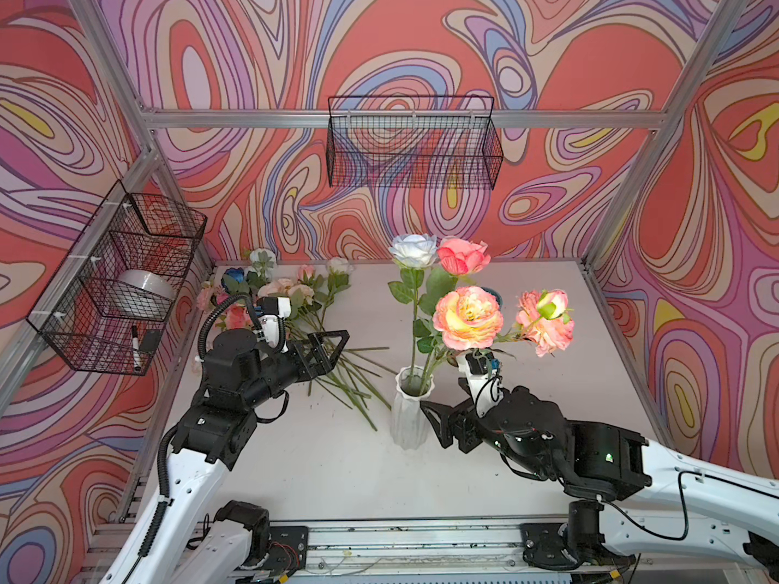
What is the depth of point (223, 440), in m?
0.492
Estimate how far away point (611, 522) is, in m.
0.628
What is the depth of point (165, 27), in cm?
79.7
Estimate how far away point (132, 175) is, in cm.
88.1
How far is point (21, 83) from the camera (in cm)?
62.6
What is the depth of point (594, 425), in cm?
49.5
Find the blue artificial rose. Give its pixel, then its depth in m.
(237, 274), 1.081 m
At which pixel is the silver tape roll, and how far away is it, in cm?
(145, 282), 74.4 cm
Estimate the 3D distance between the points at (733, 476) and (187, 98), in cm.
115.1
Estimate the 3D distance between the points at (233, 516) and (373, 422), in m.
0.350
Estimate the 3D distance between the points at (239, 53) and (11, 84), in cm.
39.8
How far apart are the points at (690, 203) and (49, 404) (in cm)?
131.2
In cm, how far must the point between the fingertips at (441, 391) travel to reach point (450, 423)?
9.7
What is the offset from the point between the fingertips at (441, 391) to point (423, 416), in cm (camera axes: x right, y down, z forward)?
-2.3, 6.2, 7.4
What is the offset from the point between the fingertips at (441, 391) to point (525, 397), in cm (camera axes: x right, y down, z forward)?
7.3, -3.5, -18.4
